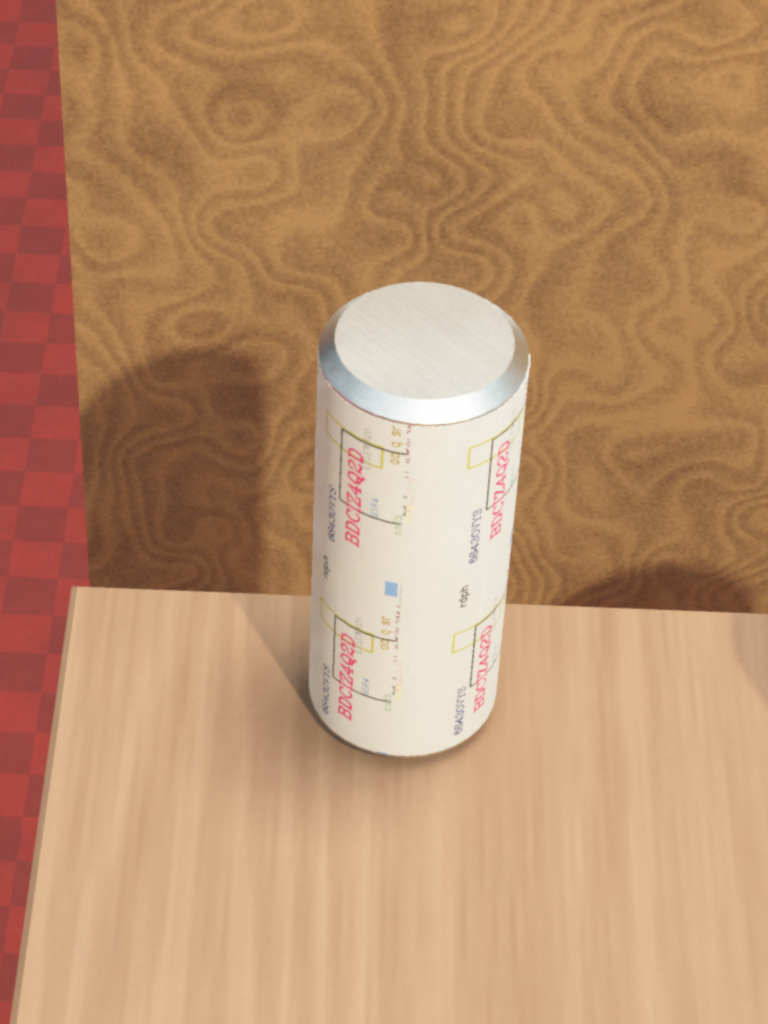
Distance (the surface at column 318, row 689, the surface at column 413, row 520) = 9 cm.
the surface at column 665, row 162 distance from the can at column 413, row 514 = 19 cm.
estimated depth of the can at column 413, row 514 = 67 cm.
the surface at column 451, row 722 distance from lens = 73 cm.
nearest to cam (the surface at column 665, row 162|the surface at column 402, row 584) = The surface at column 402, row 584.
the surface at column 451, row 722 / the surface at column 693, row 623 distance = 9 cm.
